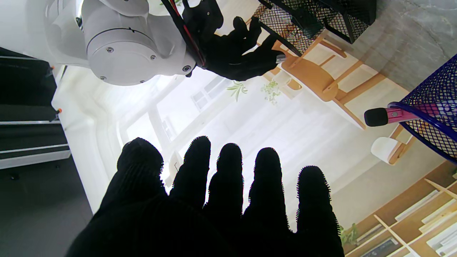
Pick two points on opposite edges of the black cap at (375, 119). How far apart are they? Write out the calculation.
True size ≈ 1.7 cm
Edges: (374, 108), (377, 126)
Size in pixels = √((377 − 374)² + (126 − 108)²) = 18 px
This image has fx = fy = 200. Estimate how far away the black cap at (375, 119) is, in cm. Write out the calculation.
Depth = focal length × true size / size in pixels = 200 × 1.7 / 18 = 18.9 cm
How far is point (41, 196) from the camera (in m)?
2.397
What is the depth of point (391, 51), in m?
0.315
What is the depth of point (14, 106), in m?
2.764
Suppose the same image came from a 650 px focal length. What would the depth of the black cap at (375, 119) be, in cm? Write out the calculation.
Depth = focal length × true size / size in pixels = 650 × 1.7 / 18 = 61.4 cm
